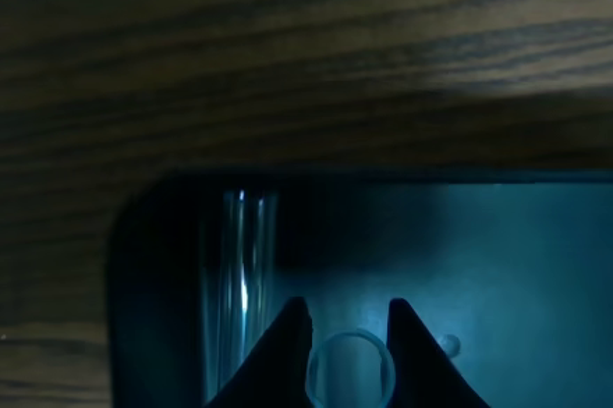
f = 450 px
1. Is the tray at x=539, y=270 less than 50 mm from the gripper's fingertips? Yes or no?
no
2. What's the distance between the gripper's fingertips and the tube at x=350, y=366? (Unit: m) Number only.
0.069
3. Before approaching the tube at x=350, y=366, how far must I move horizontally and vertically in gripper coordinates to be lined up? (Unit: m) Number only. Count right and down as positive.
[-0.001, 0.058]
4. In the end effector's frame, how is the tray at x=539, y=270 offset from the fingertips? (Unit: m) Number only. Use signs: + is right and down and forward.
[0.065, 0.030, 0.054]
